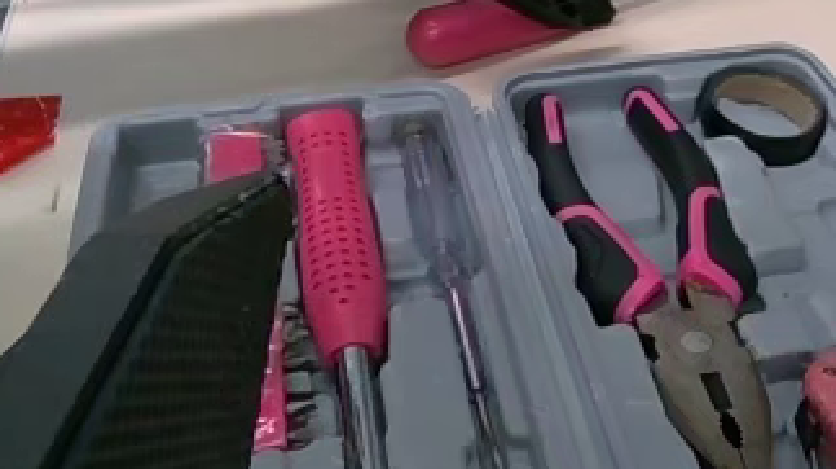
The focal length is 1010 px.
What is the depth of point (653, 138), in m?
0.33
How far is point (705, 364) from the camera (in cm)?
25.5
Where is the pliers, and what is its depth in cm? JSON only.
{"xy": [710, 384], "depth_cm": 25.0}
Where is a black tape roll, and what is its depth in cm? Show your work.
Pixel: (772, 89)
Endpoints: (704, 84), (819, 139)
Apparent span = sqrt((819 - 704)^2 + (139 - 84)^2) = 127 px
True span: about 4.3 cm
Depth = focal length * true span / apparent span = 1010 * 4.3 / 127 = 34.2 cm
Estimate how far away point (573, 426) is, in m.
0.24
